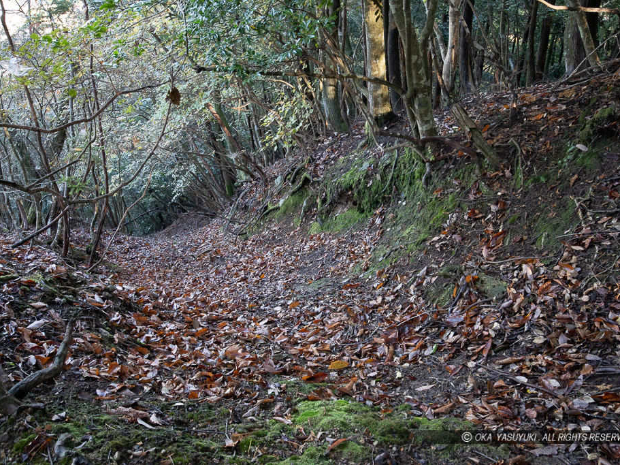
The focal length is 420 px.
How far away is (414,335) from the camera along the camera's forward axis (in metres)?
4.75

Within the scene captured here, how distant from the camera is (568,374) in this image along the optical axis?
3.36 metres

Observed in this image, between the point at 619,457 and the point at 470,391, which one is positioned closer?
the point at 619,457

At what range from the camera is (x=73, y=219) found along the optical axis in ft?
57.5

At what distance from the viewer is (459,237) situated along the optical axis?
5777 millimetres

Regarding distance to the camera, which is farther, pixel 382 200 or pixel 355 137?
pixel 355 137

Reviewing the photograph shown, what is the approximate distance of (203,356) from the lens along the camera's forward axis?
14.0 ft

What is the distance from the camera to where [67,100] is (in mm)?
11690

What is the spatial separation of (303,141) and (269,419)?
1053 cm

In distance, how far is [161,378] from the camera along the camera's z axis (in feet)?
11.9

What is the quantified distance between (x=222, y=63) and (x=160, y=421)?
577 centimetres

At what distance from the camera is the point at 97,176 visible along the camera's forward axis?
10.7 metres

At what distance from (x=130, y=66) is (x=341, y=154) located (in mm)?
7828

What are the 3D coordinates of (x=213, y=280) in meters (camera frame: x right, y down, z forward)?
(-2.17, 1.07, 9.55)

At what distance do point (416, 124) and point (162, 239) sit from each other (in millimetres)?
15509

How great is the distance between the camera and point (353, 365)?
4.47m

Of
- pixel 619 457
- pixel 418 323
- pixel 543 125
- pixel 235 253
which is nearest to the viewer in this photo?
pixel 619 457

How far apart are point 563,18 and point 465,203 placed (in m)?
11.5

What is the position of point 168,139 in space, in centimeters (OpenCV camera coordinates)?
(-491, -324, 1477)

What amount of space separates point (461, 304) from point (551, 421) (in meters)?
1.90

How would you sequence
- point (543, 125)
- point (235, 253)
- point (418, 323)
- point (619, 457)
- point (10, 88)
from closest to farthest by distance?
point (619, 457) < point (418, 323) < point (543, 125) < point (10, 88) < point (235, 253)

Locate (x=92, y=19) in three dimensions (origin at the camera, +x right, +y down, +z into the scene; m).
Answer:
(-3.97, -3.89, 7.80)
